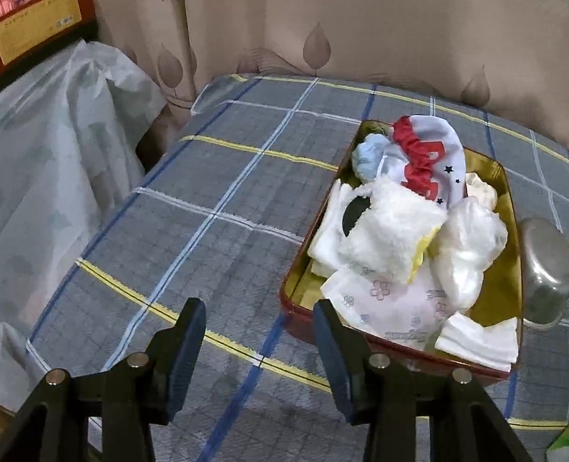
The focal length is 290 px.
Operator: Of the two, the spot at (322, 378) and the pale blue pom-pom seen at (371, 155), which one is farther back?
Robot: pale blue pom-pom seen at (371, 155)
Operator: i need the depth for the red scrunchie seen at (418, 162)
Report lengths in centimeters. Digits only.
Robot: 23.5
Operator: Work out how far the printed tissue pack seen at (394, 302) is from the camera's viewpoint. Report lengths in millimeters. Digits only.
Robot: 189
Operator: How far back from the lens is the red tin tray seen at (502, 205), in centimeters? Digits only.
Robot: 23.4
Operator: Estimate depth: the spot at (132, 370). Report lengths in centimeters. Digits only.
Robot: 6.6
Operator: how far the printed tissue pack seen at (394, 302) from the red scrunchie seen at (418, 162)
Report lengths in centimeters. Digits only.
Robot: 12.8
